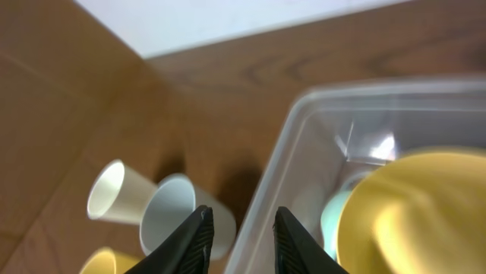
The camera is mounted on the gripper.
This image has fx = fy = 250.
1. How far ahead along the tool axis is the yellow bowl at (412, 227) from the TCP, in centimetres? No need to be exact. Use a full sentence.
The forward offset of the yellow bowl at (412, 227) from the gripper's fingertips along the approach axis is 5 cm.
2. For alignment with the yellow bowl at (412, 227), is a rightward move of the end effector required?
yes
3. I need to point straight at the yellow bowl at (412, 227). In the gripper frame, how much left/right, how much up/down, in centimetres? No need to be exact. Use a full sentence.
To line the gripper up with the yellow bowl at (412, 227) in its own frame, it should move 11 cm right and 5 cm down.
